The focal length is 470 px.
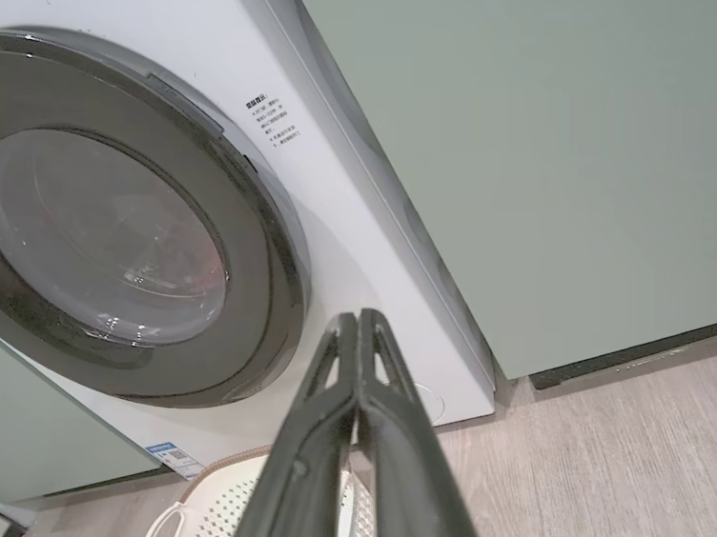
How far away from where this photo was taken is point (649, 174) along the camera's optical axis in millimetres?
428

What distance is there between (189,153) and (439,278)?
303 mm

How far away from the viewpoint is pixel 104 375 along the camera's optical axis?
63.9cm

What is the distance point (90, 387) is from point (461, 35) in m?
0.653

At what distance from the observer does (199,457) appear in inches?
32.34

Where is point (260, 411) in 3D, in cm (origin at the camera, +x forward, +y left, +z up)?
(70.6, 14.8, -21.6)

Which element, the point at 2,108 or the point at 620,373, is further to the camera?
the point at 620,373

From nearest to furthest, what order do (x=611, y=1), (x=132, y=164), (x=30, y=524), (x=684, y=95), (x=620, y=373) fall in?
(x=611, y=1)
(x=684, y=95)
(x=132, y=164)
(x=620, y=373)
(x=30, y=524)

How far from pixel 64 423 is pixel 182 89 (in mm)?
693

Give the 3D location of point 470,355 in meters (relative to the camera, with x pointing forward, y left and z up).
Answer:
(0.603, -0.143, -0.112)

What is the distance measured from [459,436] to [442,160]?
0.436m

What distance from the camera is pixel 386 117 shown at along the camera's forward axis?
0.411 metres

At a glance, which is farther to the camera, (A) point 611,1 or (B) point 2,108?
(B) point 2,108

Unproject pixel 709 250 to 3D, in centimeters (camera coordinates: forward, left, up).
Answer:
(47.3, -35.9, 1.8)

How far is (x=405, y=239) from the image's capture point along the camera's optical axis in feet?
1.646

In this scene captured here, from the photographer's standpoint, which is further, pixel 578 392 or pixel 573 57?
pixel 578 392

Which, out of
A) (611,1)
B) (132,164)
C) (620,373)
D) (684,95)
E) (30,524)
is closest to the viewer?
(611,1)

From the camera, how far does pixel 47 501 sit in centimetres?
119.2

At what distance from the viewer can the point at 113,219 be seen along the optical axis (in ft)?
1.753

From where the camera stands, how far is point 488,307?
0.540 meters

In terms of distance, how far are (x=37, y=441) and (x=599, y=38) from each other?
1072 mm

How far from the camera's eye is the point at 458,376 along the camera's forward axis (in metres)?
0.614

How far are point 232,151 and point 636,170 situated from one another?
37.0cm
